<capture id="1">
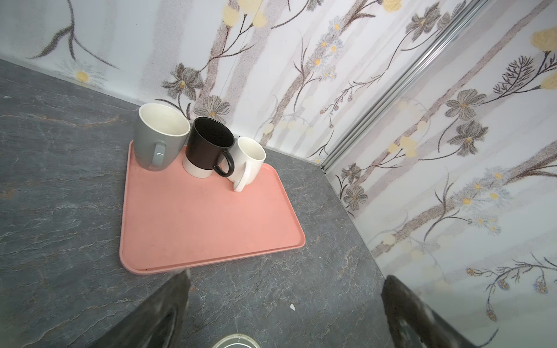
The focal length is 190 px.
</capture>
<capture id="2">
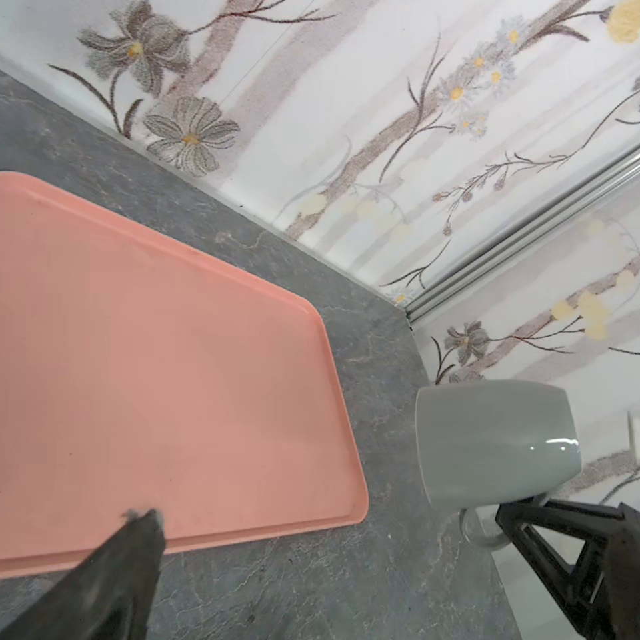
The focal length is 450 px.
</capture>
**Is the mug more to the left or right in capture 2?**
right

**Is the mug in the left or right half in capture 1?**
left

